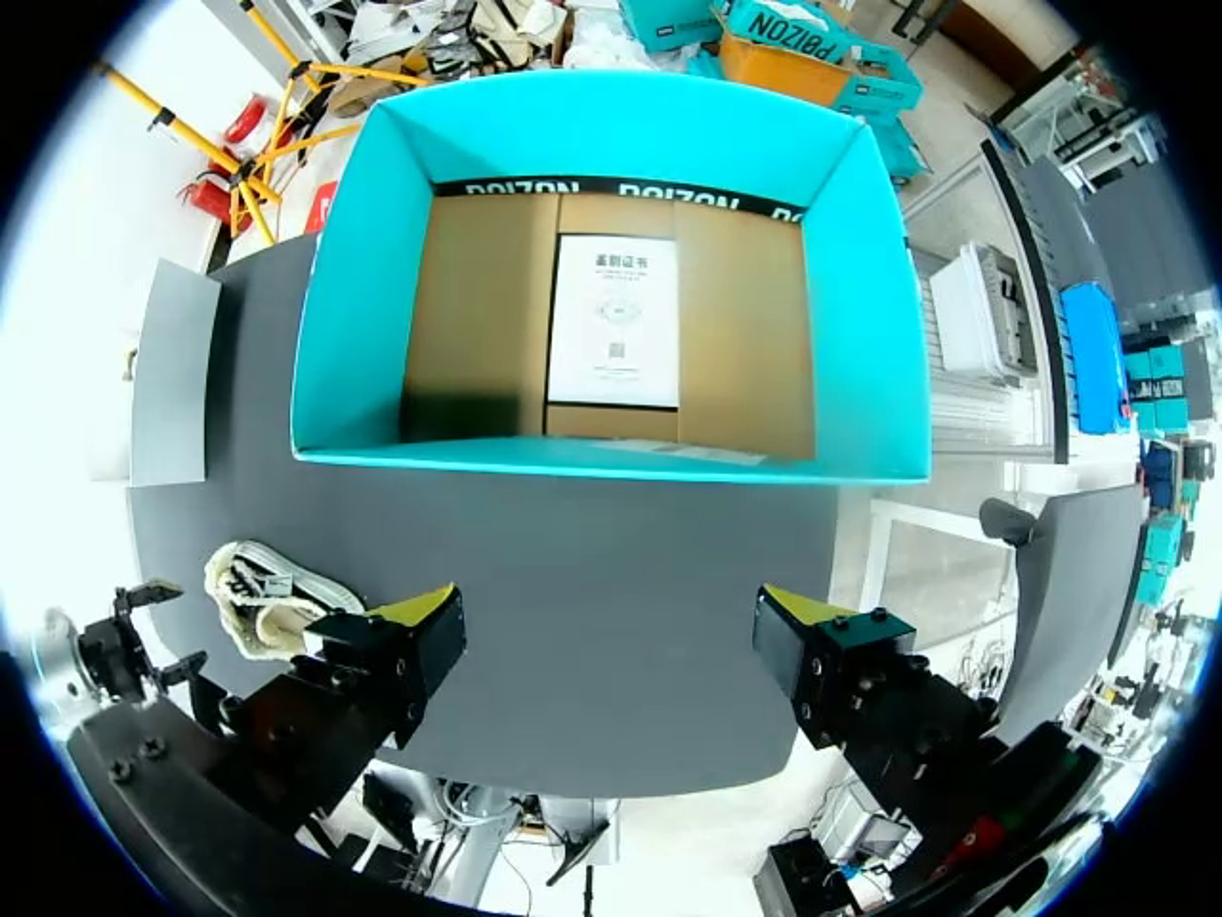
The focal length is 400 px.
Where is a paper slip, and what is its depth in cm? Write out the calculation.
Position in the image: (615, 321)
Edges: (554, 318), (676, 324)
Span in pixels = √((676 − 554)² + (324 − 318)²) = 122 px
Physical span ≈ 10.9 cm
Distance = focal length × physical span ÷ span in pixels = 400 × 10.9 ÷ 122 = 35.7 cm
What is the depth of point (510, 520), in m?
0.349
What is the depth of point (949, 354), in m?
1.029
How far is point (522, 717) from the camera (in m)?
0.352
